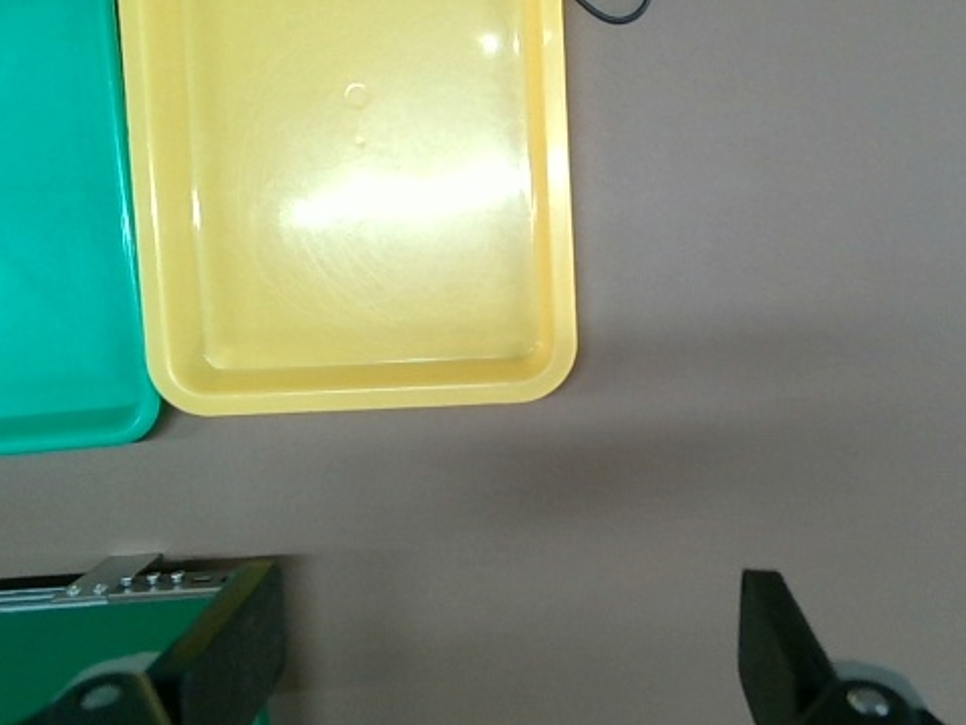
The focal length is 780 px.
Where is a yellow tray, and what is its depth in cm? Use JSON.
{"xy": [345, 59], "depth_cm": 49.2}
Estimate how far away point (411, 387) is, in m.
0.485
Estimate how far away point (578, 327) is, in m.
0.509
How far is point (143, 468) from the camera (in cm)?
50.5
